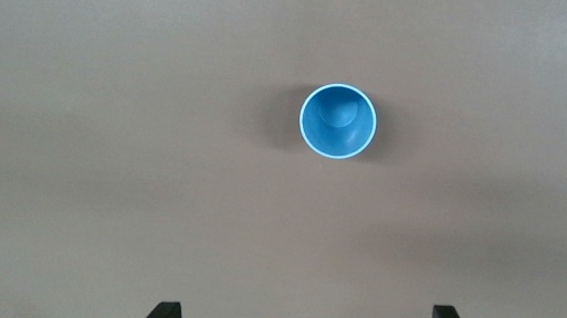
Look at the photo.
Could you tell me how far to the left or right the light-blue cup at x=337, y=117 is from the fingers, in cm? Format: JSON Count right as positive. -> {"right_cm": 1.3}
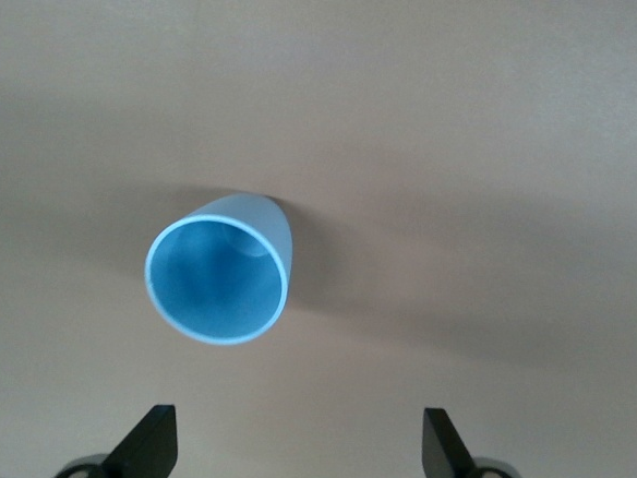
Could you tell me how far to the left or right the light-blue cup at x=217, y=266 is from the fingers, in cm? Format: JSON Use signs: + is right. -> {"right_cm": -7.2}
